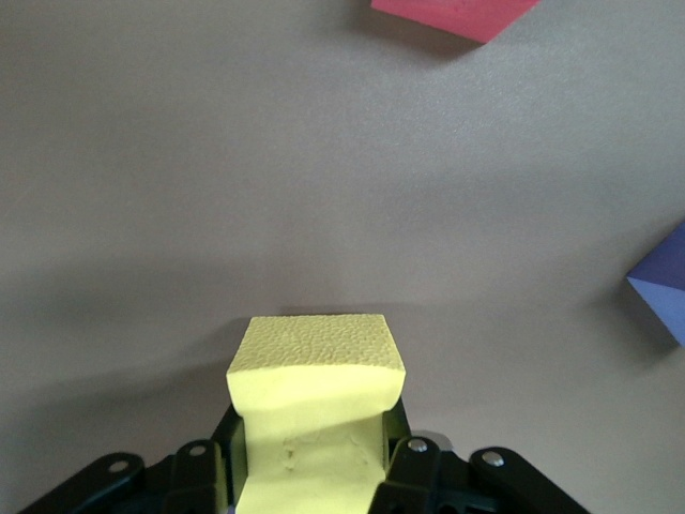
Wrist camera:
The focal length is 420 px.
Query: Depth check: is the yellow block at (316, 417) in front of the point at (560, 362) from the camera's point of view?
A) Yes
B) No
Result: A)
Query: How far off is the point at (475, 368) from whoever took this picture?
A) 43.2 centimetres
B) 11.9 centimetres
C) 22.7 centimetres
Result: C)
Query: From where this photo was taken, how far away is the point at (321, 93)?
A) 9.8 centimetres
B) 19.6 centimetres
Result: B)
